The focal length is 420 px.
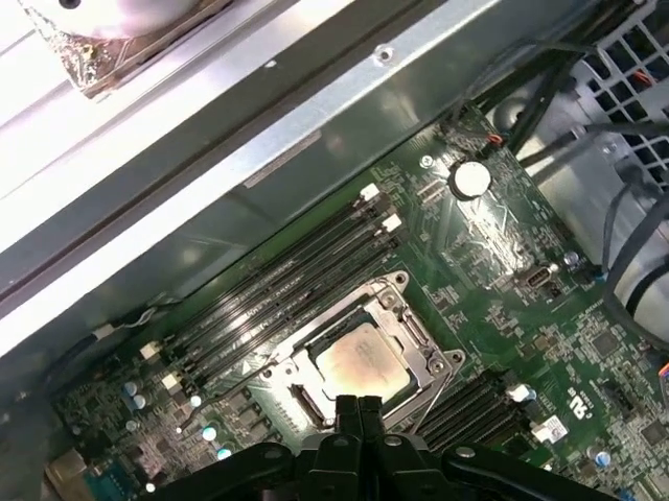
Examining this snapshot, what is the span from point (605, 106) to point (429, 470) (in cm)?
24.5

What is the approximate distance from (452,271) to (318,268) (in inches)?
3.03

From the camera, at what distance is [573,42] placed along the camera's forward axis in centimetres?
23.2

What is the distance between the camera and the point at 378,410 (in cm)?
14.1

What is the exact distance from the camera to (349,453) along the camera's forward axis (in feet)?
0.345

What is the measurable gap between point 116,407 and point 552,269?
26.0 centimetres

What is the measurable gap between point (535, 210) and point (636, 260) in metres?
0.075

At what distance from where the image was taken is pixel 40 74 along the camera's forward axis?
261 millimetres

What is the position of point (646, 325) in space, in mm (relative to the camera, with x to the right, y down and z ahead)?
(191, 43, 250)

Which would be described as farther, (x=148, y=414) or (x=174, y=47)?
(x=174, y=47)

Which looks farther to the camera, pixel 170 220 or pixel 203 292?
pixel 203 292

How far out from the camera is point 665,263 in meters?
0.248

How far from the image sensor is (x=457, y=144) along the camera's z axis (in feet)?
0.790

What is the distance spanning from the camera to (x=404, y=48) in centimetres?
9.3

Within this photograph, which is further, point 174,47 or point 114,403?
point 174,47

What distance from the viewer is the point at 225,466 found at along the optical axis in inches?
4.06

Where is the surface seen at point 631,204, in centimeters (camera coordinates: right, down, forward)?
(18.4, -3.1, 25.2)

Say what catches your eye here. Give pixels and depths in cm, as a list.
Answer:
- flat square silvery-grey chip [361,365]: 23.0 cm
- grey metal case wall [272,137]: 9.2 cm
- green circuit board [492,302]: 23.9 cm
- round silver battery [469,176]: 23.5 cm
